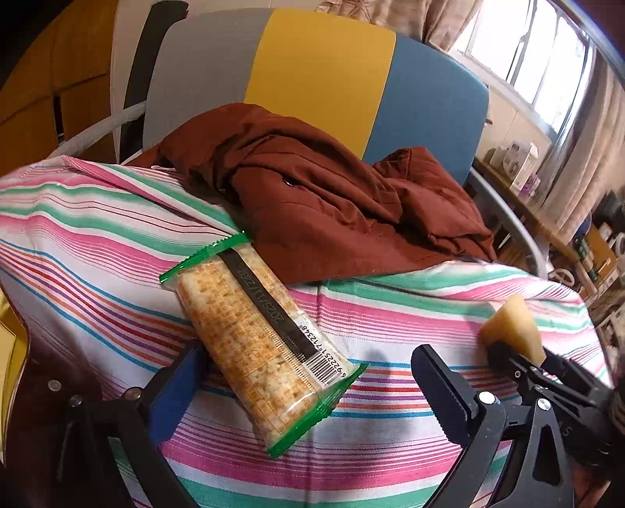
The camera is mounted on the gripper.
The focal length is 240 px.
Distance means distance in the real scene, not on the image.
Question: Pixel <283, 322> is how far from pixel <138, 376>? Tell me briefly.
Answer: Close to 7.8 centimetres.

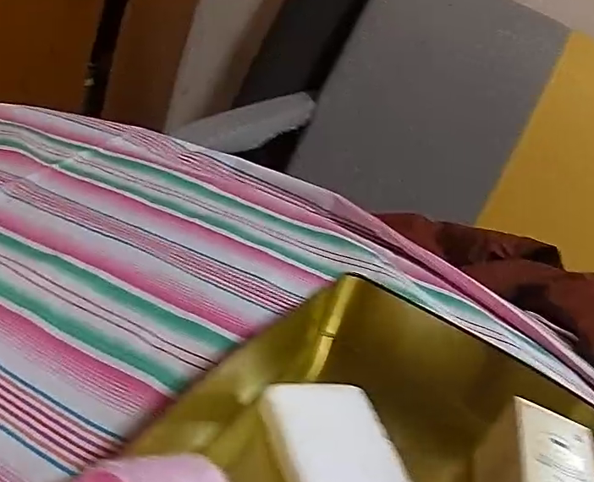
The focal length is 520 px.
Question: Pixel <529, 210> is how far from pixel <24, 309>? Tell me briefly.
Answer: Close to 85.5 centimetres.

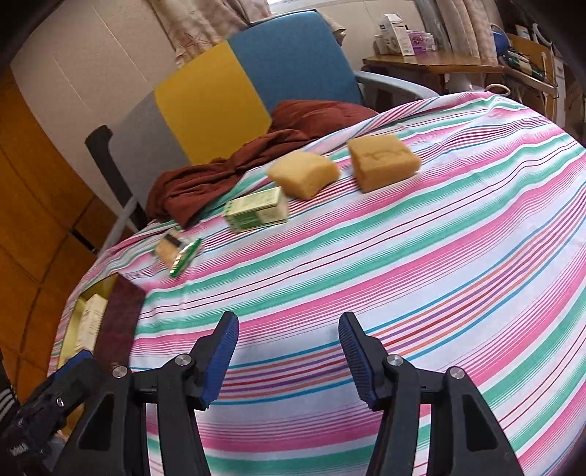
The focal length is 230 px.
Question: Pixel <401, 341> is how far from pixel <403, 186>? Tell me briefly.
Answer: Close to 15.9 centimetres.

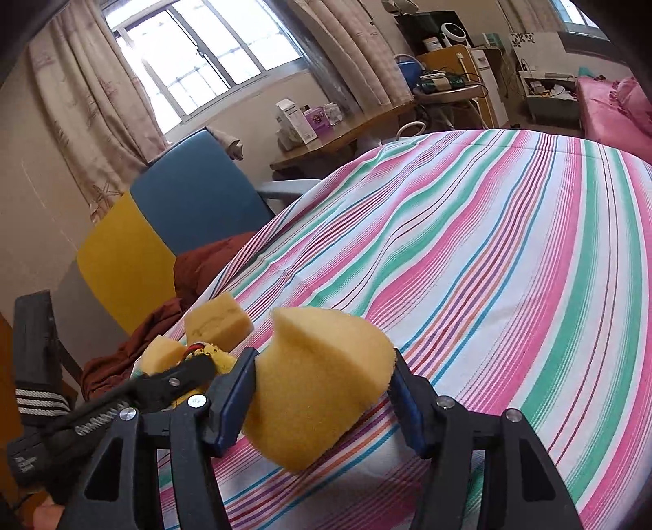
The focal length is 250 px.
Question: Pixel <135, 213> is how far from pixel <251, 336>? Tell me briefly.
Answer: Close to 83.1 centimetres.

